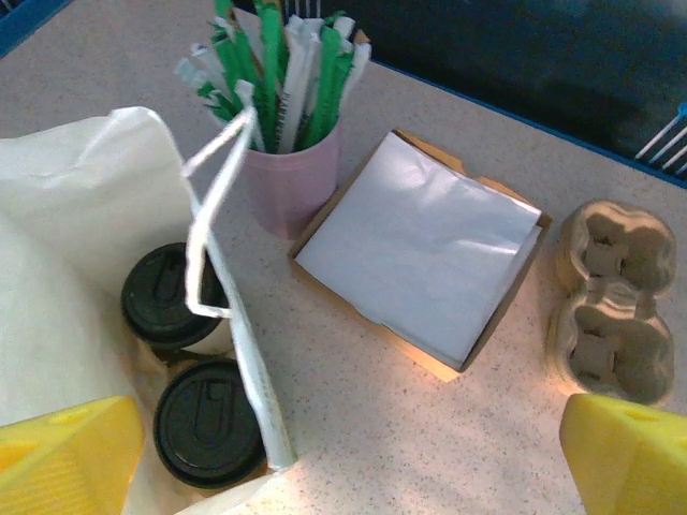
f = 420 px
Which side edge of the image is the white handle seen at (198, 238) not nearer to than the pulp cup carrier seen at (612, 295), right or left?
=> Right
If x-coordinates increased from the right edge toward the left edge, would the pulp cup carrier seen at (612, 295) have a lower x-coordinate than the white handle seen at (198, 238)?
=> Yes
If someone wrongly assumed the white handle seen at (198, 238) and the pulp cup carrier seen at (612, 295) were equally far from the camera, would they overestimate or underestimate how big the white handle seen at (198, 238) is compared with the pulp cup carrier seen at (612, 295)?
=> Overestimate
